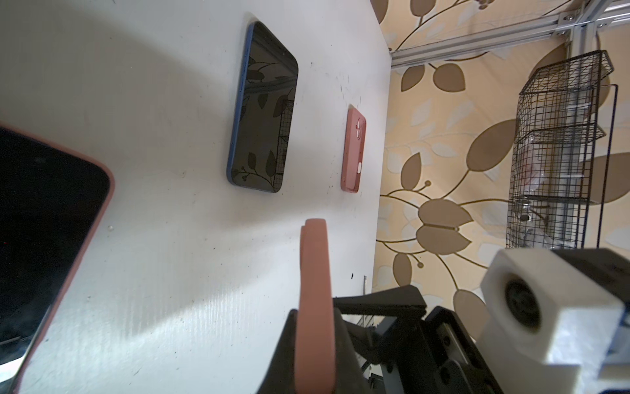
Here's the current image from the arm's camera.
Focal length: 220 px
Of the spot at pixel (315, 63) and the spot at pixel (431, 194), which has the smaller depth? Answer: the spot at pixel (315, 63)
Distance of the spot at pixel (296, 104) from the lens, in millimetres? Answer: 279 mm
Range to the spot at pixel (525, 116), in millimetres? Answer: 511 mm
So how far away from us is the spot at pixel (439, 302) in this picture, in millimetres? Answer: 637 mm
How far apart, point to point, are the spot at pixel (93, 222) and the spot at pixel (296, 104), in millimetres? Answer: 224 mm
